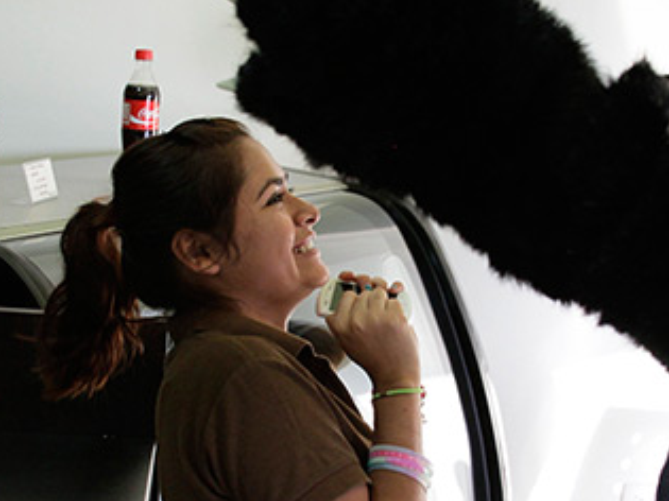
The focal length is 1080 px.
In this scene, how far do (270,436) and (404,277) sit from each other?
89 cm

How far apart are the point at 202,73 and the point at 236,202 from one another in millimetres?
1056

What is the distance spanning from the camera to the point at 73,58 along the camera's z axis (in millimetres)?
2126

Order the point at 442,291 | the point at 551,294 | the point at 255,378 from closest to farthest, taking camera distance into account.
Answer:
the point at 551,294 → the point at 255,378 → the point at 442,291

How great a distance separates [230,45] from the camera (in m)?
2.21

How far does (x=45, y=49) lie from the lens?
6.92 feet

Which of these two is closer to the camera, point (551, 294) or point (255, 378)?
point (551, 294)

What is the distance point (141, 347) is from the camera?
131cm

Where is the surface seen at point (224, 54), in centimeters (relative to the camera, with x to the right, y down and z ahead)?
(-22, -39, 221)

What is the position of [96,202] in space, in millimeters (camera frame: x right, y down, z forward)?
(-273, -56, 1307)

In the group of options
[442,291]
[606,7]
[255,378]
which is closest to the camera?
[255,378]

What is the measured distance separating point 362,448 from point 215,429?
17cm

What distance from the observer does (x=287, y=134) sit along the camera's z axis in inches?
23.1

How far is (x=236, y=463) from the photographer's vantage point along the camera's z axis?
1.01 m

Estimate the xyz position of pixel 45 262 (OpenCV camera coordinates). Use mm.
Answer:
(-354, 15, 1400)

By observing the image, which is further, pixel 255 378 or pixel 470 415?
pixel 470 415

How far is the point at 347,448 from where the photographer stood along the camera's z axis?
1.02 metres

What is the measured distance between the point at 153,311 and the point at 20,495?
0.32m

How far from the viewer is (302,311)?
1.78m

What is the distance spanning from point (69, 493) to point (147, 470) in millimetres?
110

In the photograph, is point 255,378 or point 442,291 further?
point 442,291

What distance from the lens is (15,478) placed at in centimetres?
121

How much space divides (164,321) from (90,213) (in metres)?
0.16
